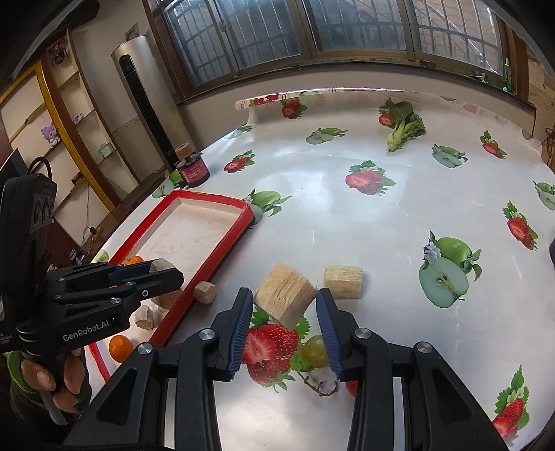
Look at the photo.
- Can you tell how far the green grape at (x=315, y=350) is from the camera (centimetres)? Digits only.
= 14.6
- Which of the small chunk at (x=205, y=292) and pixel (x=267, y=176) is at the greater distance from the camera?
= pixel (x=267, y=176)
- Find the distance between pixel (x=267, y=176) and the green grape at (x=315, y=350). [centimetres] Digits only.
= 29.4
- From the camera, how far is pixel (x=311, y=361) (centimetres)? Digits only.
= 14.5
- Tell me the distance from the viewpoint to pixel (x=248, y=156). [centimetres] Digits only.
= 44.2
